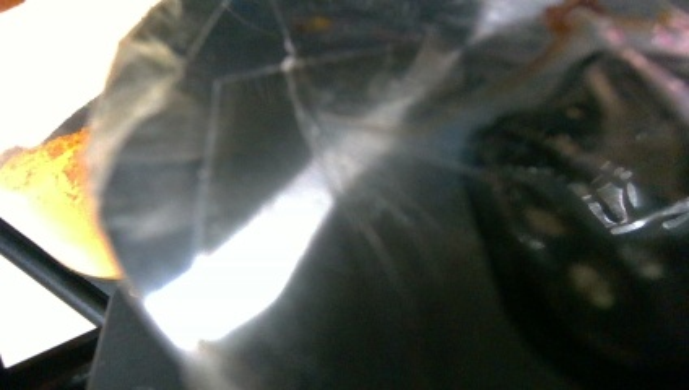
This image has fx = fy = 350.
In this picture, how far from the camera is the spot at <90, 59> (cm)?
21.2 centimeters
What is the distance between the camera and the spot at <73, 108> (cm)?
18.7 centimeters
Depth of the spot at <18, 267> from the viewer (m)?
0.133 meters
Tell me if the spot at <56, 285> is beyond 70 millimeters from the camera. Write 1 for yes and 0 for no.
1
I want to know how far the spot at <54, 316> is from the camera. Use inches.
5.2 inches
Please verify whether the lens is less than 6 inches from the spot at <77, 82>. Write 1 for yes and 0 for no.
0
